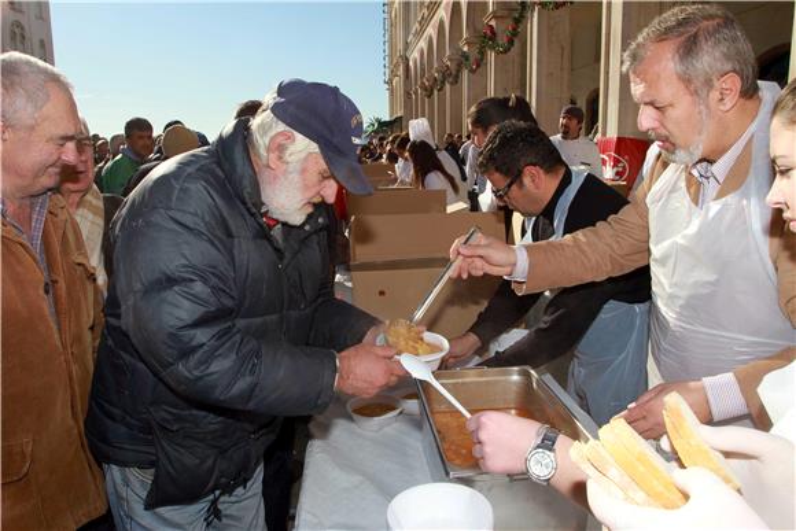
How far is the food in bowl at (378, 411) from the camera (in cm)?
157.6
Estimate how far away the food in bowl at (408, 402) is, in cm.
160.0
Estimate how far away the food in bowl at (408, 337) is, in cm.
154.4
